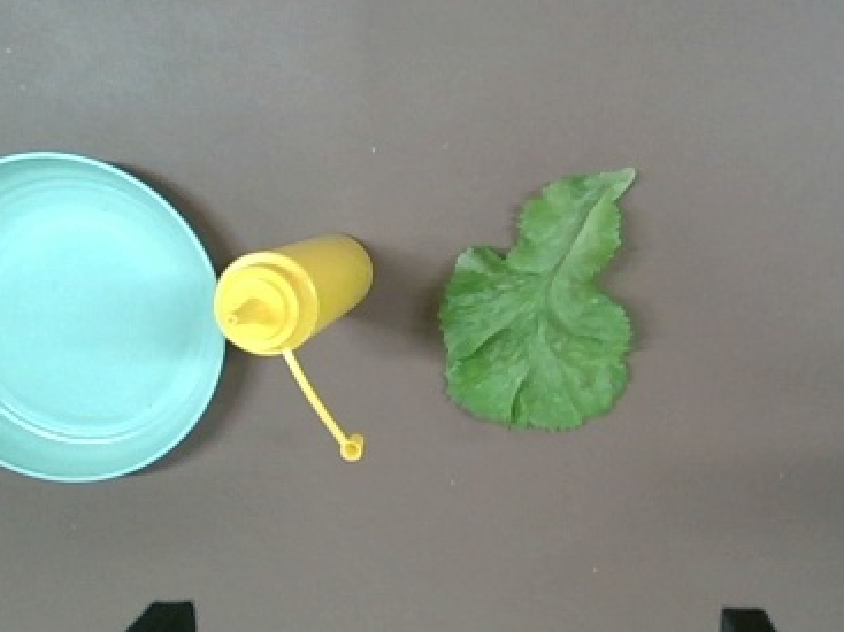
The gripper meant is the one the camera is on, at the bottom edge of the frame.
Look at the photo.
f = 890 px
Along the viewing direction, how far away is the leaf?
[A] 190 cm
[B] 54 cm
[C] 28 cm
[D] 101 cm
-> [B]
For a straight-on approach to the yellow squeeze bottle, what lateral and vertical repositioning does the gripper need first?
[A] 9 cm left and 4 cm up
[B] 9 cm right and 4 cm down
[C] 9 cm left and 4 cm down
[D] 9 cm right and 4 cm up
-> [A]
Along the approach direction, how far is the yellow squeeze bottle past the fingertips?
[A] 23 cm
[B] 45 cm
-> [A]
